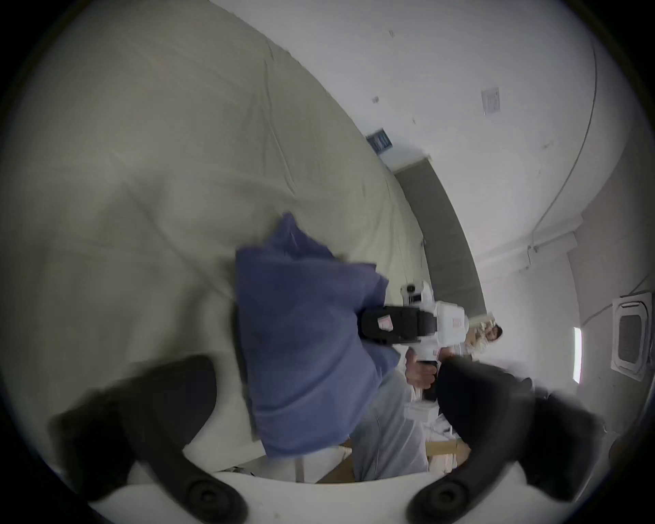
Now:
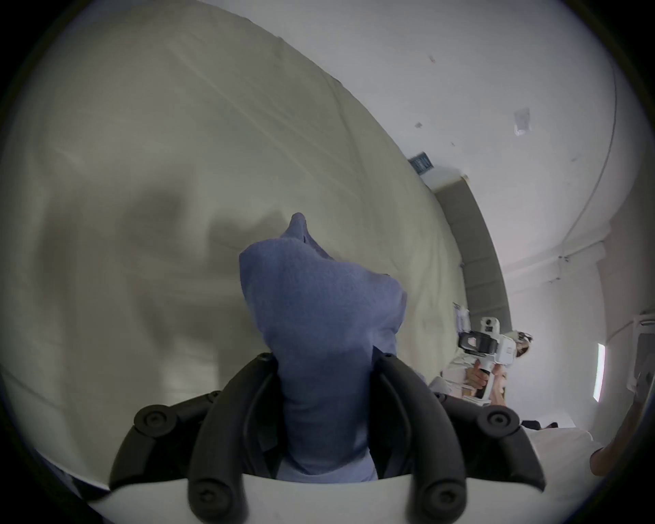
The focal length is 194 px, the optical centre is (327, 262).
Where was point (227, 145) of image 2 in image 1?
out of view
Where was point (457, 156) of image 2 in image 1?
[419, 132]
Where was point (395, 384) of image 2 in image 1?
on the gripper
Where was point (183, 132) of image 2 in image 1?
out of view
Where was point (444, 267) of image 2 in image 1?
[397, 237]
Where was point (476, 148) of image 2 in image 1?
[440, 125]
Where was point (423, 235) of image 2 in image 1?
[364, 186]
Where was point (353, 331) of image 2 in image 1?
moved
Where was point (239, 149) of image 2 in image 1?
out of view
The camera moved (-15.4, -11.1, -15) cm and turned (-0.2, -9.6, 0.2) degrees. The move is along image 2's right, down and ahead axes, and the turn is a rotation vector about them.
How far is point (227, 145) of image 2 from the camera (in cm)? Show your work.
In image 1: out of view, so can't triangulate
Depth ≈ 17.2 cm
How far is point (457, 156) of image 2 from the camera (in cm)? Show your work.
In image 1: (419, 132)
Lens distortion: too large to triangulate
Depth ≈ 104.0 cm
